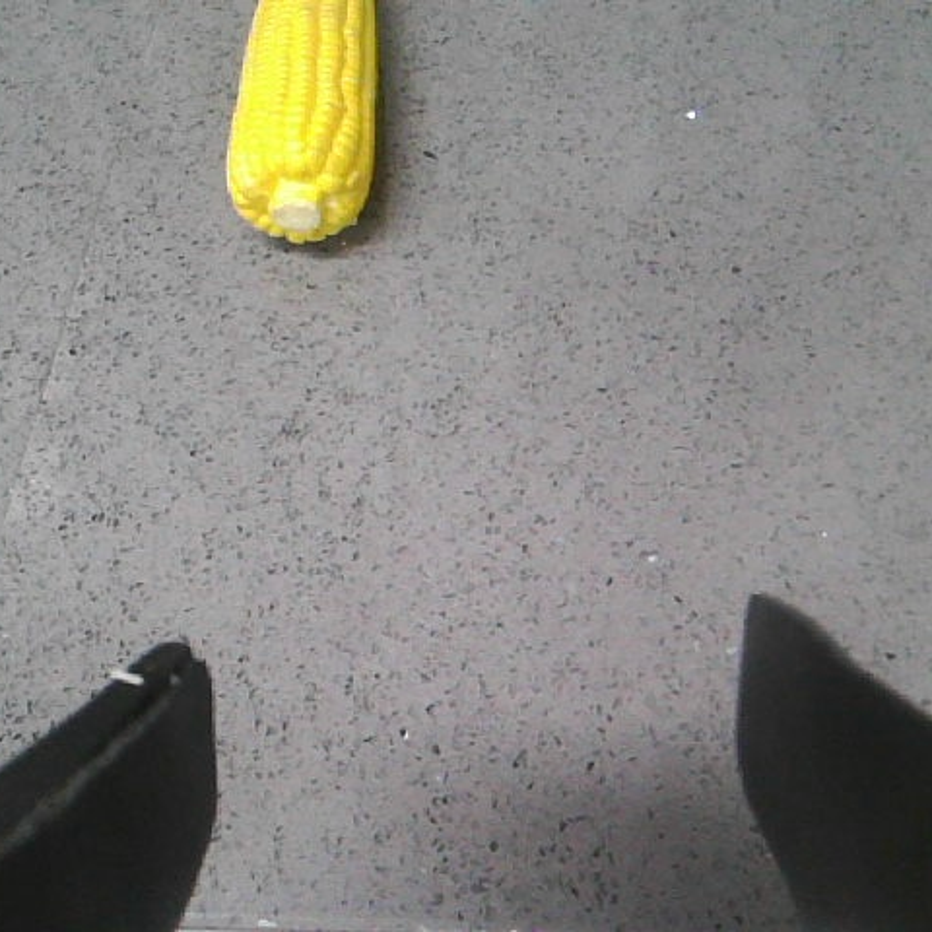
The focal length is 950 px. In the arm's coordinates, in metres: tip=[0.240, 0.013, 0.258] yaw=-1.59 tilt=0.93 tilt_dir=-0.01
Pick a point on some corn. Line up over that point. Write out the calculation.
Corn: at (303, 117)
Spot straight below the gripper: (504, 892)
Gap right in the image ≈ -0.058 m
Gap up in the image ≈ 0.231 m
Image right, in the arm's axes = (cos(yaw), sin(yaw)) = (cos(-1.59), sin(-1.59)) = (-0.019, -1.000)
Image up, in the arm's axes = (-sin(yaw), cos(yaw)) = (1.000, -0.019)
Move = gap right × image right + gap up × image up = -0.058 × (-0.019, -1.000) + 0.231 × (1.000, -0.019) = (0.232, 0.054) m
New position = tip + move = (0.240, 0.013) + (0.232, 0.054) = (0.472, 0.067) m
Distance to move = √(0.232² + 0.054²) = 0.238 m
Lined up already (within 0.02 m)? 0.238 ≥ 0.02, so no
